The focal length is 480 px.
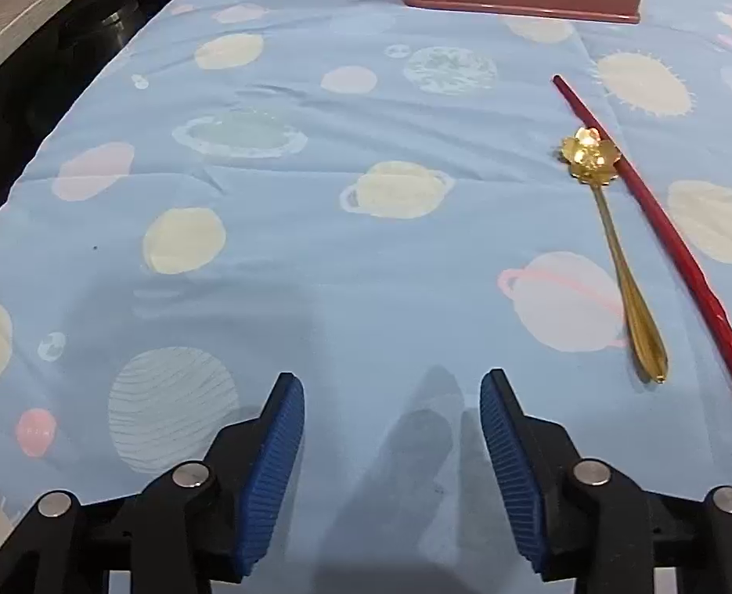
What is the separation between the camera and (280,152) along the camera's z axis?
0.21 meters

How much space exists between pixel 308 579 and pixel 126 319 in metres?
0.11

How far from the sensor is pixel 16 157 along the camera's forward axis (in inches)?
21.12

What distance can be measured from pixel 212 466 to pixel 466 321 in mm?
98

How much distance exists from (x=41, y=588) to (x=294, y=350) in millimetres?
111

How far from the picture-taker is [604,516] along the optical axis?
0.07m

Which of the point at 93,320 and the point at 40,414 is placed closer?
the point at 40,414

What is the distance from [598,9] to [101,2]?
59.5 centimetres

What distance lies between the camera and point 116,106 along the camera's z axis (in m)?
0.24

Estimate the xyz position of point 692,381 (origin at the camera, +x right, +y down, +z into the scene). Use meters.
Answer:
(0.111, 0.032, 0.136)

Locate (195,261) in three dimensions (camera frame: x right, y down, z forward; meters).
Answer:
(-0.065, -0.013, 0.176)

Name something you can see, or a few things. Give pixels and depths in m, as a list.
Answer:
- chopstick (687,271): 0.158 m

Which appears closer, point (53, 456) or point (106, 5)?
point (53, 456)

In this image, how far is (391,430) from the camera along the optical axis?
0.454 feet

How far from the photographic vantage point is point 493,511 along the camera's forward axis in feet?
0.40

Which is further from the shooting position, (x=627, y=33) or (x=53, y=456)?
(x=627, y=33)

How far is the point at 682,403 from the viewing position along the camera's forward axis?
13.3 cm

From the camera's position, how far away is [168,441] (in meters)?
0.14
